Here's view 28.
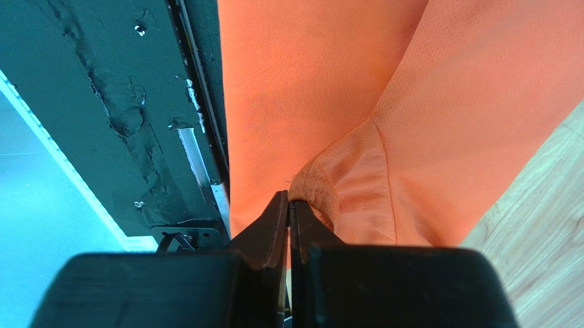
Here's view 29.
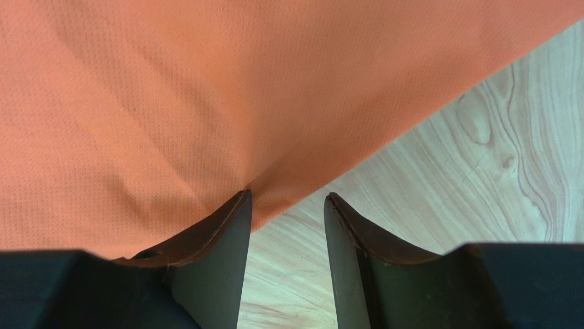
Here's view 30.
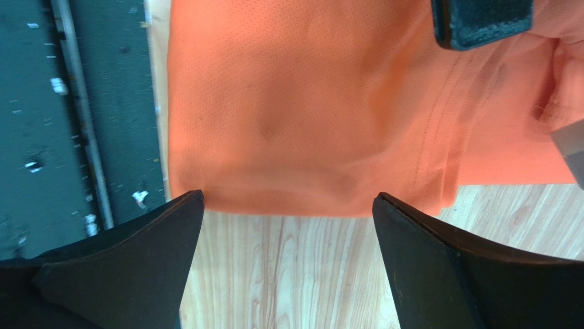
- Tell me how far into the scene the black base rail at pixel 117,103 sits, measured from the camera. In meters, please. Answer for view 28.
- 0.190 m
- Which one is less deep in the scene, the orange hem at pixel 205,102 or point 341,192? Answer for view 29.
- the orange hem at pixel 205,102
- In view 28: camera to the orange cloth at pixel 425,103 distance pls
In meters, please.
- 0.174 m
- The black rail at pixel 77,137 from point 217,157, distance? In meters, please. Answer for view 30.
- 0.069 m
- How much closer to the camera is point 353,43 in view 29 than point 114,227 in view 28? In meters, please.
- 0.169 m
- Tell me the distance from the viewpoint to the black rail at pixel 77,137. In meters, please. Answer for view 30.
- 0.146 m
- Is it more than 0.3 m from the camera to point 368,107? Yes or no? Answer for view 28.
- no
